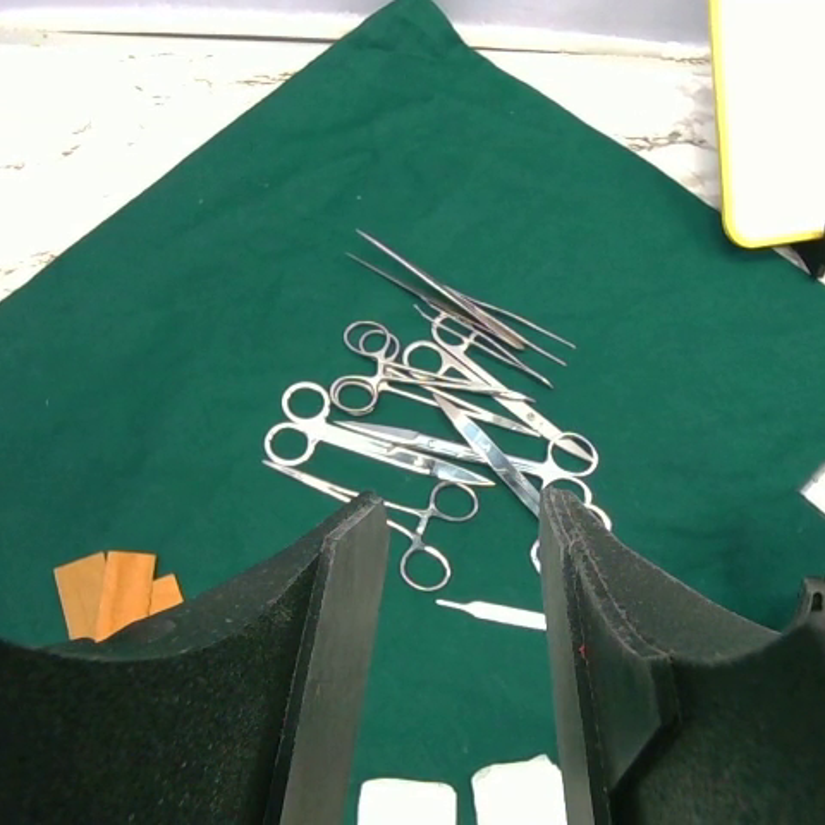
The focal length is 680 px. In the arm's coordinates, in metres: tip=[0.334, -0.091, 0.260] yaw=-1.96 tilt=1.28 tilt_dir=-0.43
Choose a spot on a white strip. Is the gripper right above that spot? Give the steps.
White strip: pixel (387, 800)
Going straight down, the gripper lands at: (425, 628)
Offset right in the image ≈ -0.017 m
Offset up in the image ≈ -0.084 m
Image right, in the arm's axes = (cos(yaw), sin(yaw)) = (cos(-1.96), sin(-1.96)) = (-0.379, -0.925)
Image up, in the arm's axes = (-sin(yaw), cos(yaw)) = (0.925, -0.379)
Move = offset right · image right + offset up · image up = -0.017 · (-0.379, -0.925) + (-0.084) · (0.925, -0.379) = (-0.071, 0.048) m
New position = tip + move = (0.334, -0.091) + (-0.071, 0.048) = (0.263, -0.043) m
Distance to move = √((-0.071)² + 0.048²) = 0.086 m
Lined up (within 0.02 m)? 0.086 ≥ 0.02, so no
